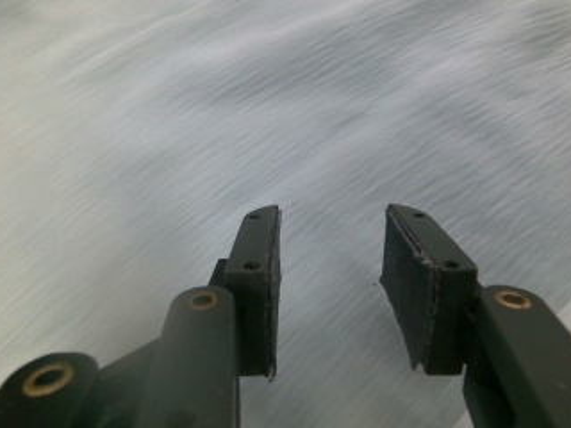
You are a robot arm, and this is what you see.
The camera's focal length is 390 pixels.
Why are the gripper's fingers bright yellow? They aren't yellow; they're black.
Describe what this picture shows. A black two-fingered gripper is held open above a pale, wrinkled, cloth-like surface that looks blurred by motion.
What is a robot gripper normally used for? It is used to grasp, hold and move objects.
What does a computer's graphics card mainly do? It processes and produces the images shown on the display.
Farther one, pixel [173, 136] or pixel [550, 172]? Looks like pixel [173, 136].
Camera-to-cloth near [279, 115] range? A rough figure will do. Estimated at 0.20 meters.
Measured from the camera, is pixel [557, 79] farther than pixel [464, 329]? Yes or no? yes
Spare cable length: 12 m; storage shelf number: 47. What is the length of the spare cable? The spare cable is 12 m long.
